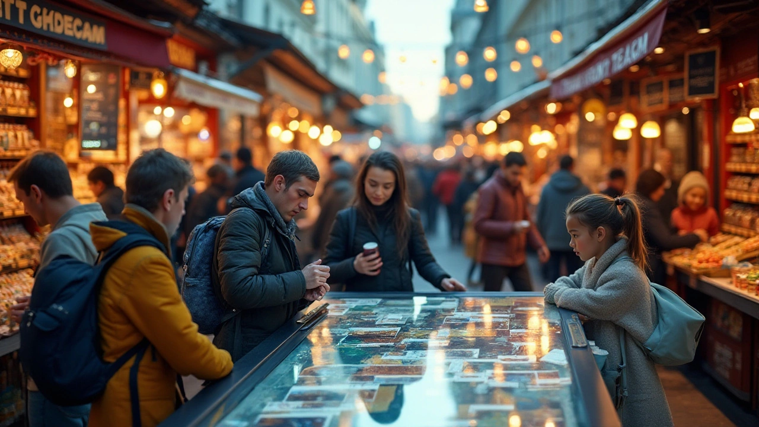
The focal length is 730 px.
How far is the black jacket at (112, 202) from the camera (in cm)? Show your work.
Endpoints: (111, 186), (111, 219)
Actual span ~ 28.0 cm
Apparent span = 219 - 186 = 33 px
Distance = focal length * actual span / apparent span = 730 * 28.0 / 33 = 619.4 cm
